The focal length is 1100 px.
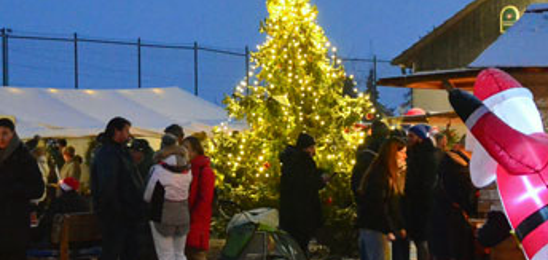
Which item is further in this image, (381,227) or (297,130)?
(297,130)

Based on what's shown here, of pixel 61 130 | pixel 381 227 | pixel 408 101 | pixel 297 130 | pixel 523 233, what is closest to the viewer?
pixel 523 233

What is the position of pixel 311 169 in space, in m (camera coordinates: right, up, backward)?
(0.45, -0.48, -13.23)

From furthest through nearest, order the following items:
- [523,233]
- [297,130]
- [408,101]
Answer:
[408,101] → [297,130] → [523,233]

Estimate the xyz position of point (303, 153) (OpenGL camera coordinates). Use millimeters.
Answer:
(354, -286, -13180)

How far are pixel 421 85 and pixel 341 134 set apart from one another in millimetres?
7714

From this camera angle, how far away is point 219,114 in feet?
93.4

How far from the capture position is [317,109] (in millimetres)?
16463

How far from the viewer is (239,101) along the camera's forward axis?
16.8m

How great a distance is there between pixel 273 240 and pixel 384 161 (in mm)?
2115

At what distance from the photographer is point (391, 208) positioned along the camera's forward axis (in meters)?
10.2

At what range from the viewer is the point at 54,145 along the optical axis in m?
21.8

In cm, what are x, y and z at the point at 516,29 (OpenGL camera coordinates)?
(203, 84, -917)

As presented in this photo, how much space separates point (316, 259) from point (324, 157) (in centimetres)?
161

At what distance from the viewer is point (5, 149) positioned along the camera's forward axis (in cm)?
1017

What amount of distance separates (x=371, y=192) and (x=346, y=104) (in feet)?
22.3

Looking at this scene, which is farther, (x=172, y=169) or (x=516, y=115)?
(x=172, y=169)

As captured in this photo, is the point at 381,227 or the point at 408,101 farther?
the point at 408,101

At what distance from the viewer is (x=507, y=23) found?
33156 mm

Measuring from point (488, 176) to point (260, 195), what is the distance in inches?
394

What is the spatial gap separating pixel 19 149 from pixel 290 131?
21.7ft

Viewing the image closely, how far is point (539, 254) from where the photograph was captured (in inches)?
233

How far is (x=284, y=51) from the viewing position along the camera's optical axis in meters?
16.5
